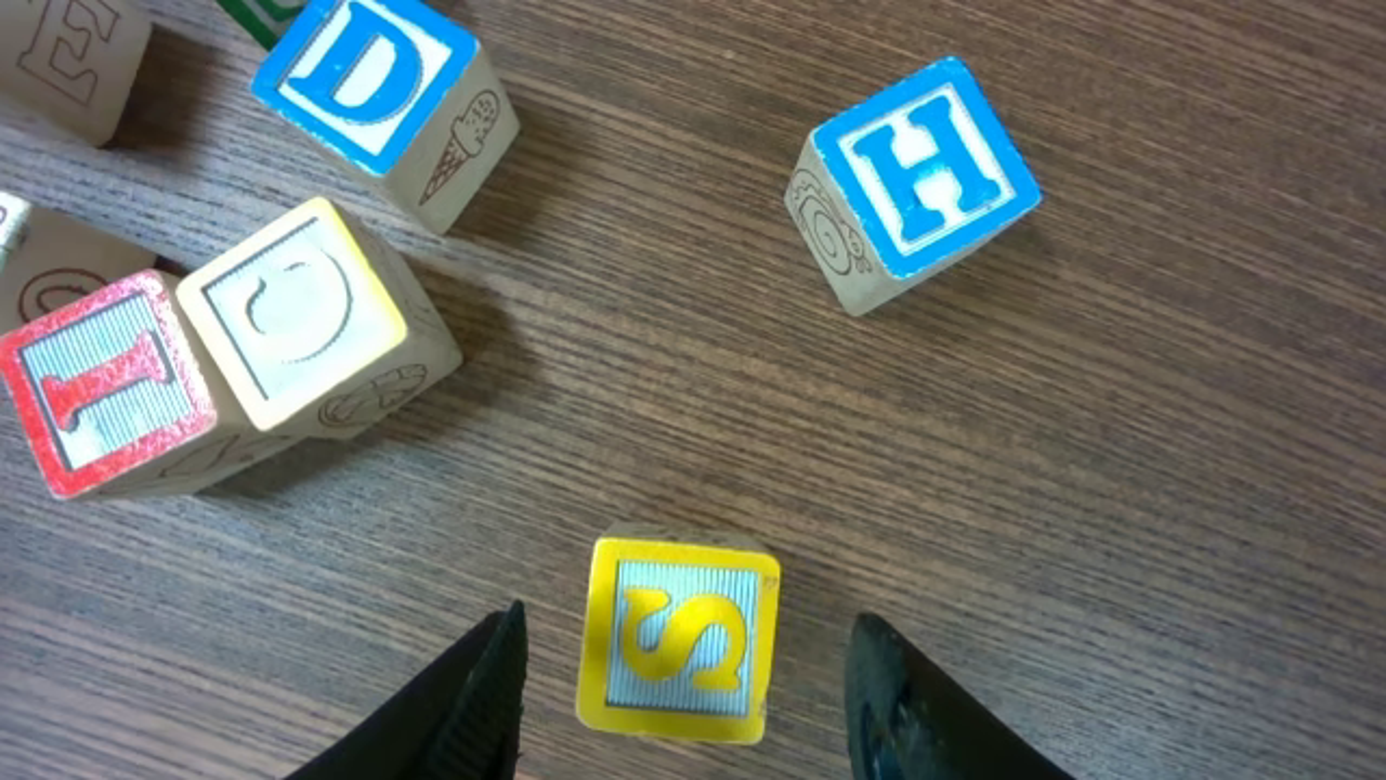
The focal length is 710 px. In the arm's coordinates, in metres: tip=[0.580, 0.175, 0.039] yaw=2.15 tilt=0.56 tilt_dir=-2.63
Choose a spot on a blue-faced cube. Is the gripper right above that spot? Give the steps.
Blue-faced cube: pixel (912, 183)
Spot straight below the gripper: (681, 623)
Offset right in the picture ~ 0.038 m
Offset up in the picture ~ 0.071 m
Picture right, in the arm's axes = (cos(yaw), sin(yaw)) = (cos(2.15), sin(2.15)) = (-0.547, 0.837)
Picture up, in the arm's axes = (-sin(yaw), cos(yaw)) = (-0.837, -0.547)
Move = offset right * picture right + offset up * picture up = 0.038 * (-0.547, 0.837) + 0.071 * (-0.837, -0.547) = (-0.080, -0.007) m
Goal = tip + move = (0.580, 0.175) + (-0.080, -0.007) = (0.500, 0.168) m
Length of the move = sqrt((-0.080)**2 + (-0.007)**2) = 0.080 m
Lined up (within 0.02 m)? 0.080 >= 0.02, so no
